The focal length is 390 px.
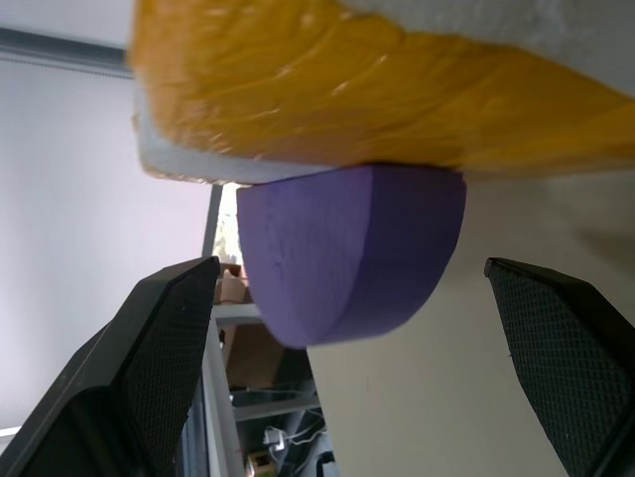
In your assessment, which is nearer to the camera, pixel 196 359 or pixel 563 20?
pixel 563 20

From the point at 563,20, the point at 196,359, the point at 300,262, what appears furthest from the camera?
the point at 300,262

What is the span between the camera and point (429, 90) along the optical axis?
6.5 cm

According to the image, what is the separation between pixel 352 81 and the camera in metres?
0.063

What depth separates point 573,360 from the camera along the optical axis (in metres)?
0.069

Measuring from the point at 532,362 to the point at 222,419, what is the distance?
86.6cm

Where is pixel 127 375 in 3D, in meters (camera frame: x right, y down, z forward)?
(-0.028, 0.020, 0.059)

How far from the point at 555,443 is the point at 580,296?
29mm

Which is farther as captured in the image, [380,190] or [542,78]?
[380,190]

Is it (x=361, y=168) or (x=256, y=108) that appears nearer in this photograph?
(x=256, y=108)

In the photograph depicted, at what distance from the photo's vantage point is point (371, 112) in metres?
0.066

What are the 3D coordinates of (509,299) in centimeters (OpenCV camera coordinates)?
(4.4, 1.4, 9.0)

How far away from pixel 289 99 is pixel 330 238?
0.039 metres

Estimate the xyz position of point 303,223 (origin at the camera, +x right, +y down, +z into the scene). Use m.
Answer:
(-0.004, -0.005, 0.108)

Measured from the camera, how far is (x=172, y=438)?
0.071 meters

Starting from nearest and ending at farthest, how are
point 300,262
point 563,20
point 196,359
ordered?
point 563,20 → point 196,359 → point 300,262

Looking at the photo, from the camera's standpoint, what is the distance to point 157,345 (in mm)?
67

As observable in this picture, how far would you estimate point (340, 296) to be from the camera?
0.306 ft

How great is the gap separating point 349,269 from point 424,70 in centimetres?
4.5

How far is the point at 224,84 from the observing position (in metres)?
0.064

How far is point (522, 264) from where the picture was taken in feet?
0.297

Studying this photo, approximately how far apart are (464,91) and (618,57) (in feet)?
0.076

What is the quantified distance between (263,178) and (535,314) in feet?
0.247
